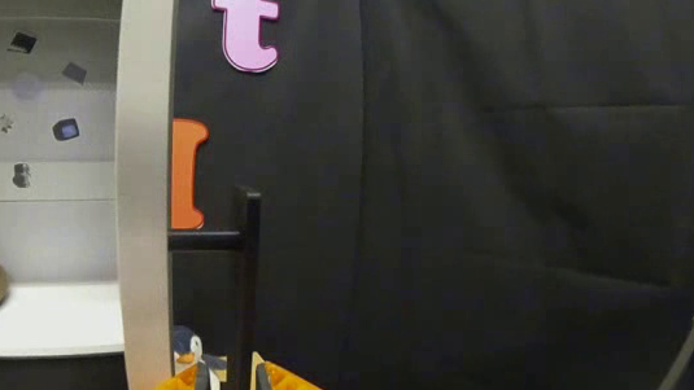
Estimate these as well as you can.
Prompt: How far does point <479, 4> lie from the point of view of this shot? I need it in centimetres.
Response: 97.3 cm.

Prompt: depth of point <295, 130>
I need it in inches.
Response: 43.0 in.

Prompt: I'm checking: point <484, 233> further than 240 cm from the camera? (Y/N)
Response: N.

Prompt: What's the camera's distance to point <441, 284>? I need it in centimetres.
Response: 106.8 cm.

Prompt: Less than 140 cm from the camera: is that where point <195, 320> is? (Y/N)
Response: Y.

